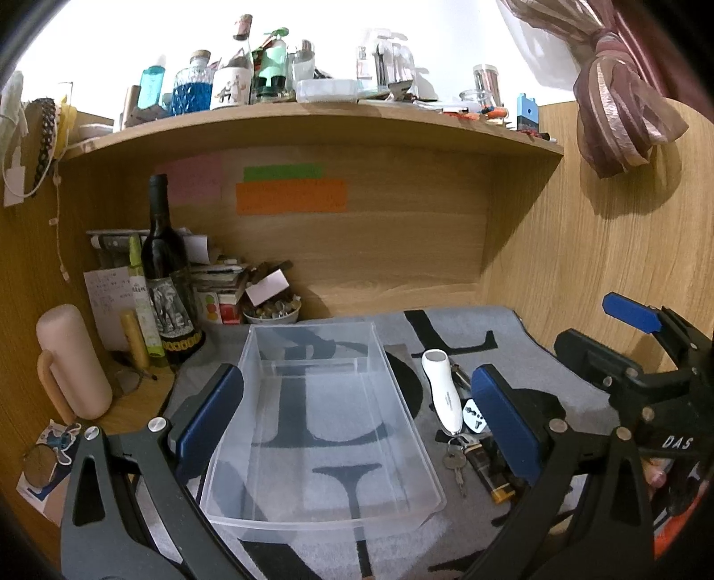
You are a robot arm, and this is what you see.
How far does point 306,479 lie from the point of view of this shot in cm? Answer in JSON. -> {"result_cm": 21.5}
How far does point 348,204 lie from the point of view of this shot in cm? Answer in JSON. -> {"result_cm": 50.6}
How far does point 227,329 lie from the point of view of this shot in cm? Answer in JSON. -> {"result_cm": 41.3}
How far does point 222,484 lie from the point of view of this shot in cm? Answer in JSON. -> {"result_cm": 15.2}
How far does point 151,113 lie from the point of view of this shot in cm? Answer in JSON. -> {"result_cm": 22.2}
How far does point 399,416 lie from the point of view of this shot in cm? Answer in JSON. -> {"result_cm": 22.8}
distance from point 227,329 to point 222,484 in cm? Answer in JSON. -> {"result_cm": 29.5}
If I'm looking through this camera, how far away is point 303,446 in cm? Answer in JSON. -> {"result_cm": 25.4}
